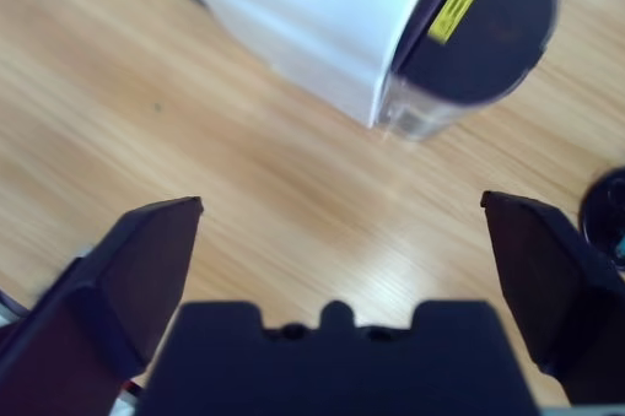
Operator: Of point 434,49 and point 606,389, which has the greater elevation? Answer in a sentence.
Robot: Point 606,389 is higher.
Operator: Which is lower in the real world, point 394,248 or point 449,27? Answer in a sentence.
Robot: Point 394,248 is lower.
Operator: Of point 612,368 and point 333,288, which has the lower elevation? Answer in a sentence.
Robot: It's point 333,288.
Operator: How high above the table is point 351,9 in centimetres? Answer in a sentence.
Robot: It's 19.1 cm up.
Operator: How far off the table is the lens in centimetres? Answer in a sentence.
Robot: It's 38.7 cm up.
